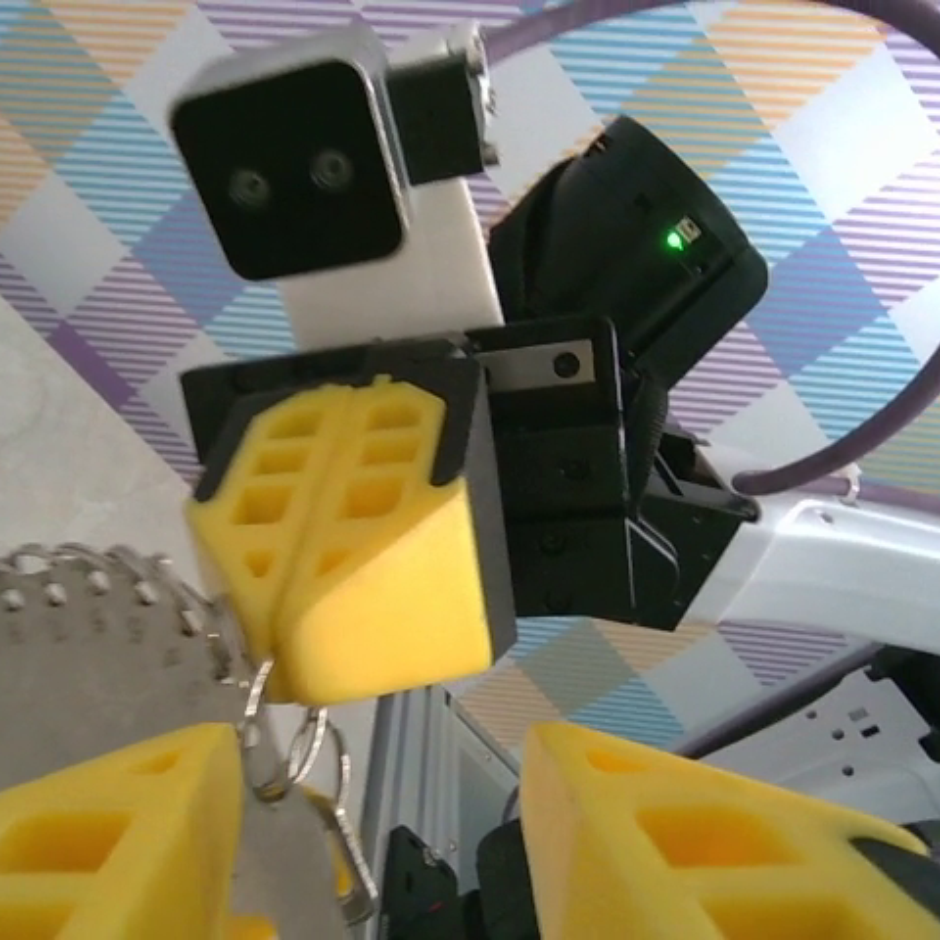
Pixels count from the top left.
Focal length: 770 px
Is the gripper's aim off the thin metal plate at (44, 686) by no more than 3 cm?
nope

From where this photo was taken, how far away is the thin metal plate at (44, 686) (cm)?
12.4

